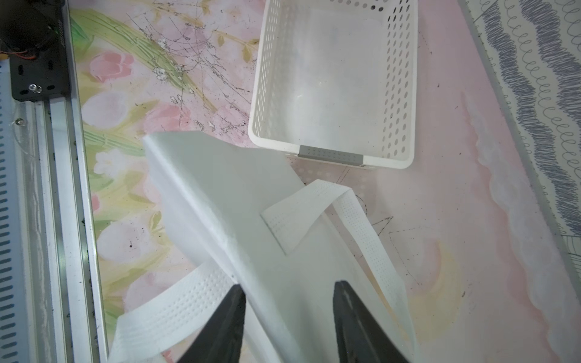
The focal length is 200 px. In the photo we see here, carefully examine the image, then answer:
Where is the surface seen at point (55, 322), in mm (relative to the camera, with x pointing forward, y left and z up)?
(271, 309, -181)

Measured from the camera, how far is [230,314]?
0.243 ft

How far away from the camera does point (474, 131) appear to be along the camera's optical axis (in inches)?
14.34

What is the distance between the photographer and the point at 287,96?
1.131ft

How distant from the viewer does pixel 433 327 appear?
30.8cm

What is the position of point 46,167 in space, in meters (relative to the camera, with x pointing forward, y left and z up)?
(0.299, 0.356, 0.013)

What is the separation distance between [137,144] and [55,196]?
0.424 ft

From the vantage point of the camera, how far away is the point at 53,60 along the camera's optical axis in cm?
31.4

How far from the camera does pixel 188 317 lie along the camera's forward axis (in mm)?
108

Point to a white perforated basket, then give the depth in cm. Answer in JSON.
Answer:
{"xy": [333, 155], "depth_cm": 25.0}

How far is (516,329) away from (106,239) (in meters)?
0.634

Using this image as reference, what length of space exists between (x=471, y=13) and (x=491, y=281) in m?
0.482

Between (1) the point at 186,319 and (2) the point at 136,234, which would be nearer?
(1) the point at 186,319

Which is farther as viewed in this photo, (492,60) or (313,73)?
(492,60)

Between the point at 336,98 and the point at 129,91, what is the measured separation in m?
0.339

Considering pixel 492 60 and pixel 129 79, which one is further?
pixel 492 60

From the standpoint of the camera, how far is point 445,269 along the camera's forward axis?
0.323 metres

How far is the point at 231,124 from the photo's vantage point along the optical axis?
331mm
